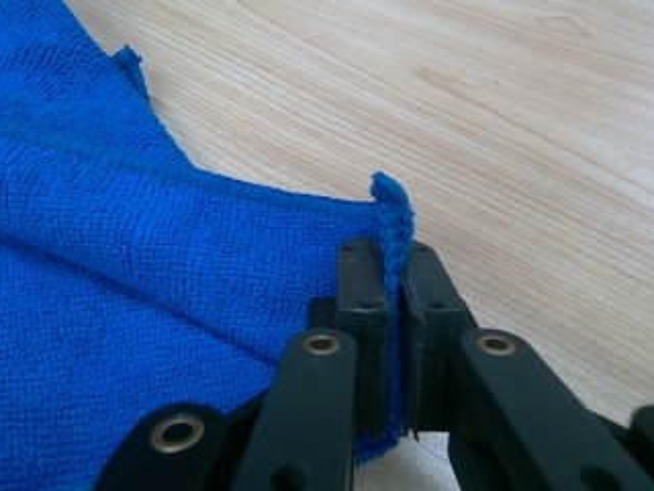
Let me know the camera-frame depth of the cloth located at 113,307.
~10.3 cm.
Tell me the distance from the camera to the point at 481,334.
~7.0 cm.
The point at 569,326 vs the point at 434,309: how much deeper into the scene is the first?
~4.4 cm.
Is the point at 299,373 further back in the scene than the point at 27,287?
No.
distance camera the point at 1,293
~10.2 cm.
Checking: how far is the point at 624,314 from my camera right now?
~12.0 cm.
